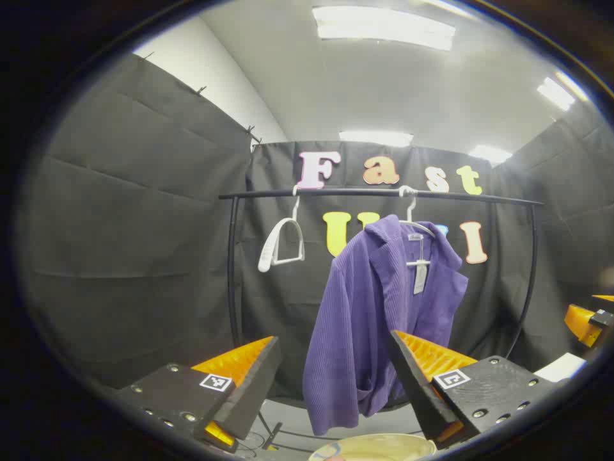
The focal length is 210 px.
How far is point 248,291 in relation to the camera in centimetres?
107.3

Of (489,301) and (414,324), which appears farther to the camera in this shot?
(489,301)

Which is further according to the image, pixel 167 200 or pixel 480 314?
pixel 480 314

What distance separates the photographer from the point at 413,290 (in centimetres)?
41.5

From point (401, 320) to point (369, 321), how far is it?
0.178 feet

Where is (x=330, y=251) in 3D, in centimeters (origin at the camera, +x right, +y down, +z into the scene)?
(12.9, 13.2, 113.3)

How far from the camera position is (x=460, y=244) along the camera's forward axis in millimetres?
1002

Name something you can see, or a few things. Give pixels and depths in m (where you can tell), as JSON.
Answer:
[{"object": "jacket", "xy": [375, 320], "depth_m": 0.304}, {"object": "white hanger", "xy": [413, 221]}, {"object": "spare hanger", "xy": [282, 246]}, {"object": "black rail", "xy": [378, 193], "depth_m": 0.461}]

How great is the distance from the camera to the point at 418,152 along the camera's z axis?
123.1 cm

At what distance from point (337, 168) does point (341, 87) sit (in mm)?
1506

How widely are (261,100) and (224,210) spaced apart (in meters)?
1.844

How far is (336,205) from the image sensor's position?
1210 mm

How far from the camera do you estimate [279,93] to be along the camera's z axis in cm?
192.1

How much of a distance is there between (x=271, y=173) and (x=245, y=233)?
18.76 inches

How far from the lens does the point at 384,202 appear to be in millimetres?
1171

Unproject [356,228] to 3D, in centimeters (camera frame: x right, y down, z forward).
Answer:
(28.7, -1.5, 116.3)

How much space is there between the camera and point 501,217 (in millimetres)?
903

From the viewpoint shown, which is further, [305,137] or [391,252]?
[305,137]
